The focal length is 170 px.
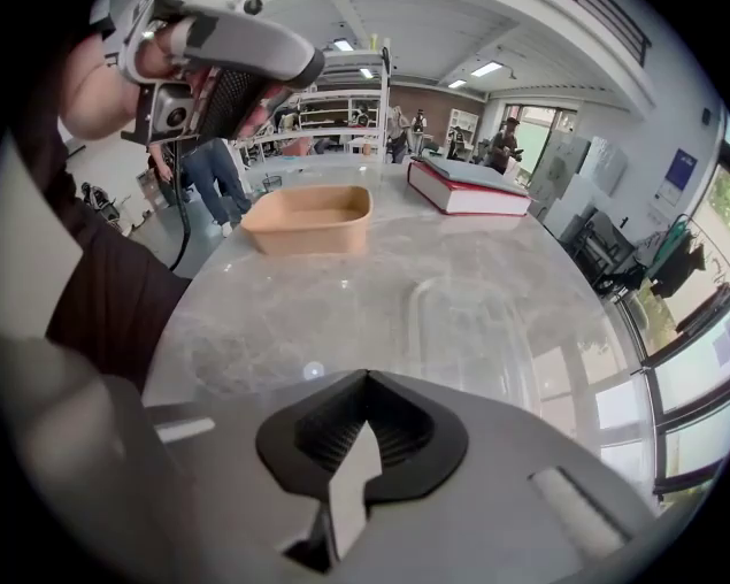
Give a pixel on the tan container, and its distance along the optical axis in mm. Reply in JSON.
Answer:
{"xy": [310, 219], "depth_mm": 253}

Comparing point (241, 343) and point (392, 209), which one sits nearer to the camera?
point (241, 343)

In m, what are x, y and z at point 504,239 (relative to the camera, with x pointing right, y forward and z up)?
(0.245, 0.246, 0.090)

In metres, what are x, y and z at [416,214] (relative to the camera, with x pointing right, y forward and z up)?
(0.089, 0.275, 0.134)

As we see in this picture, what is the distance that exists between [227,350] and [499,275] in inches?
12.94

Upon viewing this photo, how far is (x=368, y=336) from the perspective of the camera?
15.2cm

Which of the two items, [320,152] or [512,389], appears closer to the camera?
[512,389]

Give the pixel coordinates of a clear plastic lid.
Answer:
(481, 330)

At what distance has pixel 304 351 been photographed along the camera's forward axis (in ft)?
0.468

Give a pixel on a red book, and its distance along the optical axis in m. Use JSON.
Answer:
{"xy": [469, 190], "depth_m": 0.244}

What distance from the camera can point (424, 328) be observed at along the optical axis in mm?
155

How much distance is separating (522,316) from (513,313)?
14 millimetres

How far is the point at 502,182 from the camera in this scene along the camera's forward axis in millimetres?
276

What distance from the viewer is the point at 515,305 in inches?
6.62

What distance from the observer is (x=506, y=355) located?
0.135 m

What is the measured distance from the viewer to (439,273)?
19.6cm

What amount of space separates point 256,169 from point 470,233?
113.60 inches

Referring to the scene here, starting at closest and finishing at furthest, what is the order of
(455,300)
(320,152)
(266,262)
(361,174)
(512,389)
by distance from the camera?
(512,389) < (455,300) < (266,262) < (361,174) < (320,152)

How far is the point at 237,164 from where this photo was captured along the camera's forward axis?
1710 millimetres

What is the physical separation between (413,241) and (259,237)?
0.199 metres
